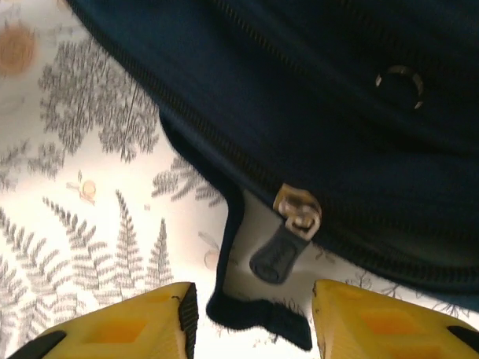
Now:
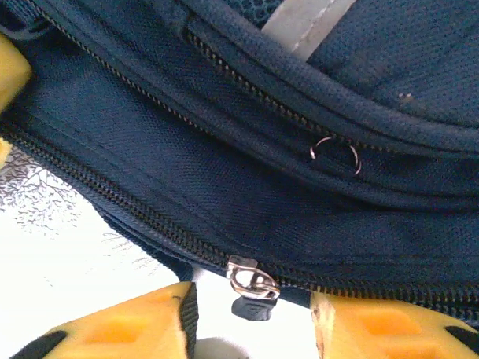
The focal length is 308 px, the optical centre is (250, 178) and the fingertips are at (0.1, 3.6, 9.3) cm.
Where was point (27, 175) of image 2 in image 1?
[116, 97]
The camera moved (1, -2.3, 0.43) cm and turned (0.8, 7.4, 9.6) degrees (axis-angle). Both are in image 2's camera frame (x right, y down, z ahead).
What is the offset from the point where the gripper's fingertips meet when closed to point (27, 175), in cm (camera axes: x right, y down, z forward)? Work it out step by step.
In image 1: (116, 97)
Lens distortion: small
With the camera's turn undone = (116, 97) rotated by (-0.8, -7.4, -9.6) degrees = (54, 124)
Shift in y = 124 − 175 = -51 px
Pixels from centre = 124 − 178 = -54 px
Depth = (focal length × move down − pixels from centre × move ahead) / shift = (308 × (-2.3) − (-54) × 0.43) / (-51) = (-708.4 − (-23.22)) / (-51) = -685.18 / (-51) = 13.4 cm
Right of the camera = (x − centre x) × depth / focal length = (27 − 250) × 13.4 / 308 = -9.7 cm
Down from the camera = (y − centre y) × depth / focal length = (175 − 178) × 13.4 / 308 = -0.1 cm
From the fingertips = (right, down, depth) − fingertips = (-9.7, -0.1, 13.4) − (0.1, 3.6, 9.3) = (-9.8, -3.7, 4.1) cm
Would closing now pinch that exact spot? no
